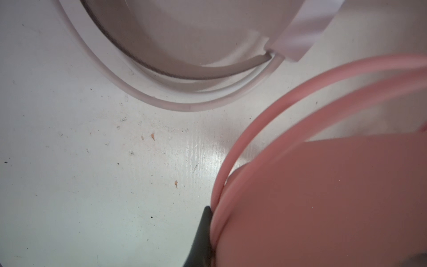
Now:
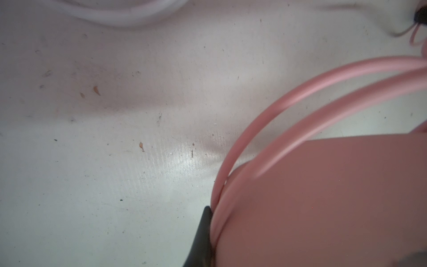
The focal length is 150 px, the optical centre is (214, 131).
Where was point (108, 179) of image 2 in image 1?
[146, 199]
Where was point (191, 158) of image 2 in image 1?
hidden
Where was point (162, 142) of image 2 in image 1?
[193, 185]
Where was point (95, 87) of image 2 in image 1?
[153, 134]
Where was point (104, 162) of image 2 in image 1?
[146, 187]
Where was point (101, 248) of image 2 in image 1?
[130, 245]
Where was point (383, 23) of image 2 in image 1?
out of view
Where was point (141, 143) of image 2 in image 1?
[176, 181]
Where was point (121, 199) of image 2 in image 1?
[152, 217]
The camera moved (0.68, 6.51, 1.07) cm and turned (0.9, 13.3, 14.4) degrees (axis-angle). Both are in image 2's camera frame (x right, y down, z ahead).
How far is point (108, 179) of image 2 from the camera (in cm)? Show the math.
Match in image 1: (146, 199)
Lens distortion: small
Without the rotation = (146, 199) rotated by (-0.9, -13.3, -14.4) degrees = (121, 233)
Parallax in y = 233 - 179 = 54 px
Pixels from centre = 233 - 131 = 102 px
Depth = (focal length · move down - pixels from centre · move ahead) / parallax = (150 · 6.51 - 102 · 1.07) / 54 = (976.5 - 109.14) / 54 = 867.36 / 54 = 16.1 cm
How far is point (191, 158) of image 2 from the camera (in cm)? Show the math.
Match in image 1: hidden, so can't triangulate
Depth by eye ≈ 18.4 cm
